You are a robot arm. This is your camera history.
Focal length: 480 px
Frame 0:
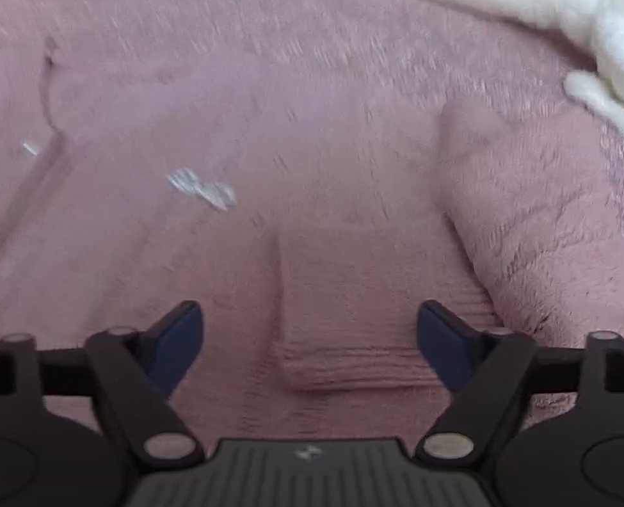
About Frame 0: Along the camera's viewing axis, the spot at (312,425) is 5.9 inches out.
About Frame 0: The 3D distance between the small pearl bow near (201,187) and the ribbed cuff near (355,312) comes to 4.1 inches.
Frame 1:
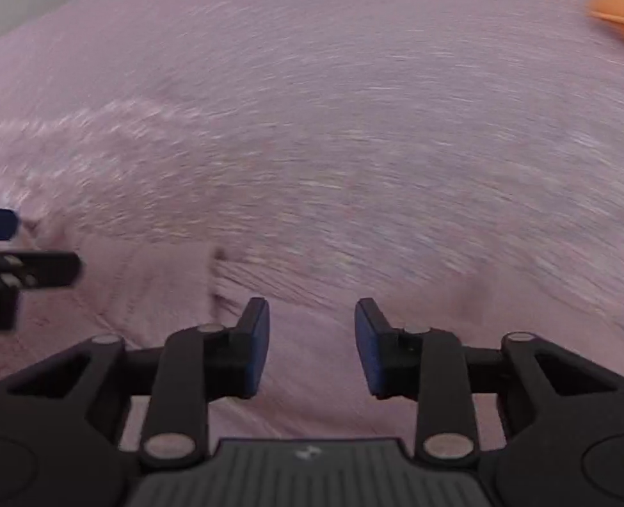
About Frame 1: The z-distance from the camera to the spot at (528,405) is 2.7 inches.
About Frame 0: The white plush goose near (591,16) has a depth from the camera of 13.8 inches.
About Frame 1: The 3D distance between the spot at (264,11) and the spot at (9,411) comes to 23.0 inches.
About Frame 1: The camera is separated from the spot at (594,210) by 9.6 inches.
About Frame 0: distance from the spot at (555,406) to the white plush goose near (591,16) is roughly 15.5 inches
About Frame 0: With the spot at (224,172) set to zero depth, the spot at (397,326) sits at -2.8 inches.
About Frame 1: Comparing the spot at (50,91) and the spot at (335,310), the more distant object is the spot at (50,91).
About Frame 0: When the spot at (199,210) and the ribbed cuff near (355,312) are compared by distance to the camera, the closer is the ribbed cuff near (355,312).
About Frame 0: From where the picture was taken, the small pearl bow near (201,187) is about 9.0 inches away.
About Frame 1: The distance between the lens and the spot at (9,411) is 2.3 inches.
